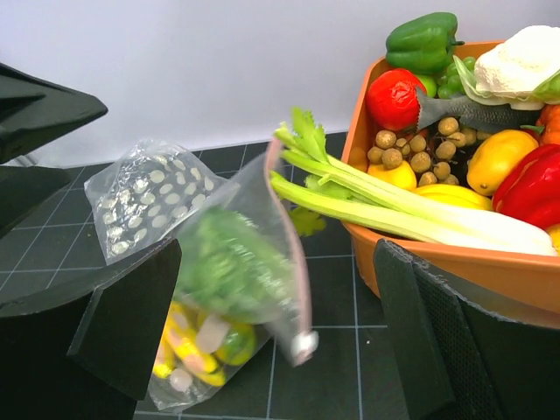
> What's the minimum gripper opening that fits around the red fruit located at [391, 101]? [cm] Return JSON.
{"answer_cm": 7.0}
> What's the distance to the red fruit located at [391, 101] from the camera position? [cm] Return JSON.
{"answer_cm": 44.0}
